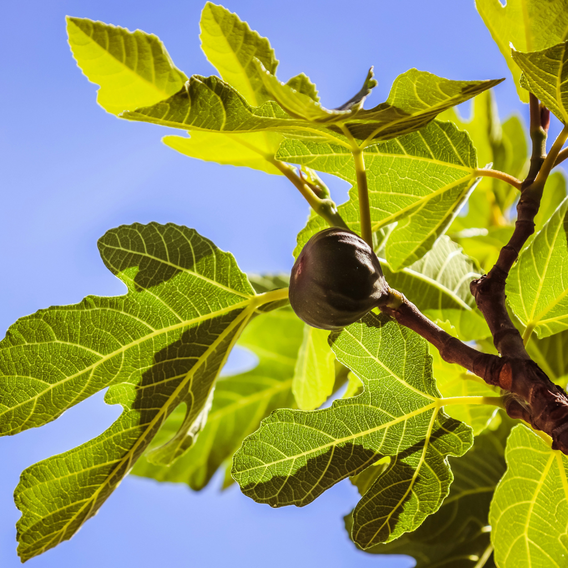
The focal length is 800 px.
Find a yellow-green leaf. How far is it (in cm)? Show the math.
Location: (122, 64)
Edges: (67, 29), (172, 94)
Apparent span = √((172 − 67)² + (94 − 29)²) = 123 px
Real span ≈ 6.0 cm
Depth = focal length × real span / apparent span = 800 × 6.0 / 123 = 39.0 cm
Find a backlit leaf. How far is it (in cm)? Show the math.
Location: (361, 432)
Edges: (246, 493), (436, 391)
Apparent span = √((436 − 246)² + (493 − 391)²) = 216 px
Real span ≈ 9.4 cm
Depth = focal length × real span / apparent span = 800 × 9.4 / 216 = 34.8 cm
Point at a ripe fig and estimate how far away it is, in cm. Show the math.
Location: (336, 280)
Edges: (312, 326), (358, 236)
Apparent span = √((358 − 312)² + (326 − 236)²) = 101 px
Real span ≈ 4.1 cm
Depth = focal length × real span / apparent span = 800 × 4.1 / 101 = 32.5 cm
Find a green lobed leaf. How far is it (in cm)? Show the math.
Location: (270, 115)
Edges: (122, 115), (497, 80)
Apparent span = √((497 − 122)² + (115 − 80)²) = 377 px
Real span ≈ 15.2 cm
Depth = focal length × real span / apparent span = 800 × 15.2 / 377 = 32.3 cm
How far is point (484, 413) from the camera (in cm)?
41.1
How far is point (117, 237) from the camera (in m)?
0.373
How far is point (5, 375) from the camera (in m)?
0.353
